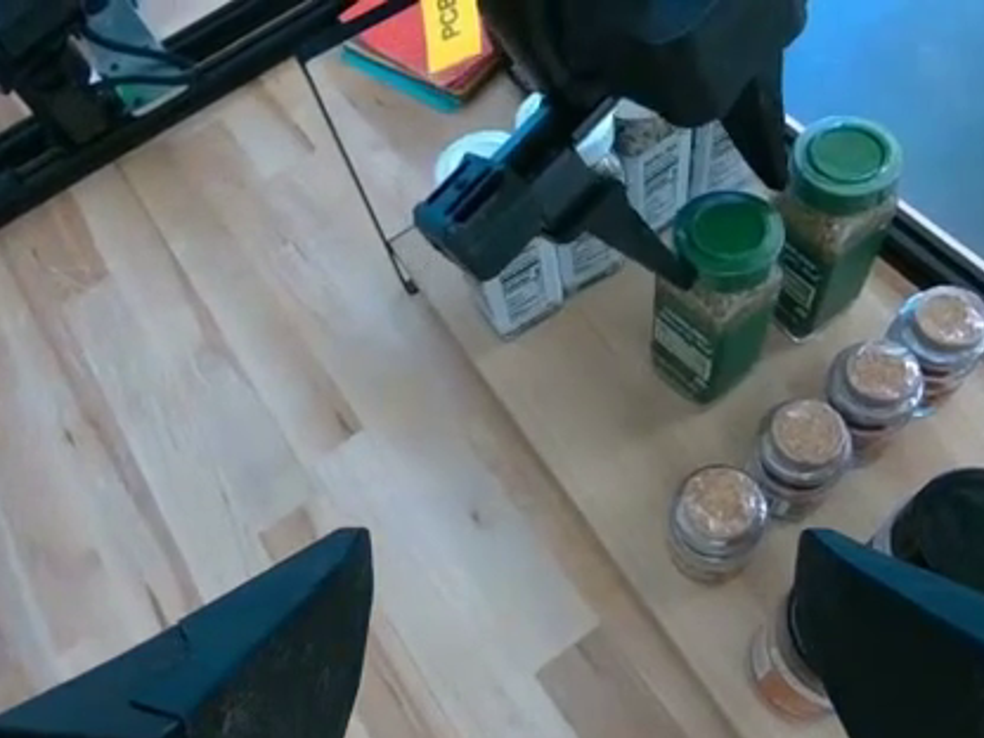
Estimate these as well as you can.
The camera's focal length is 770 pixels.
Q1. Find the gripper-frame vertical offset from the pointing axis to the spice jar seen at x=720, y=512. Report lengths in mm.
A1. It's 85 mm down in the gripper's frame.

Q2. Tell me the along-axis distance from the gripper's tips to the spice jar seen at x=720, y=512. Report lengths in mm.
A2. 184 mm.

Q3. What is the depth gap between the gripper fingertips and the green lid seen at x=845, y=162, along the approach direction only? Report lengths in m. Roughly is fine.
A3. Something like 0.24 m.

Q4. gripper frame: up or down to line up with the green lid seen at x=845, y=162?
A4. Shift up.

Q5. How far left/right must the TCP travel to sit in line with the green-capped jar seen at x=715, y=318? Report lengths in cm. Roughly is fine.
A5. About 7 cm right.

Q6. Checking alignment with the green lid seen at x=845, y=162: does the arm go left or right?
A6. Right, judging by the image.

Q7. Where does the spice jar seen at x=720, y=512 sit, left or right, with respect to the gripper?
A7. That's right.

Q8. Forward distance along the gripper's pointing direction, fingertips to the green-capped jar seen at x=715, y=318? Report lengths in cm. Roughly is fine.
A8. 23 cm from the fingertips.

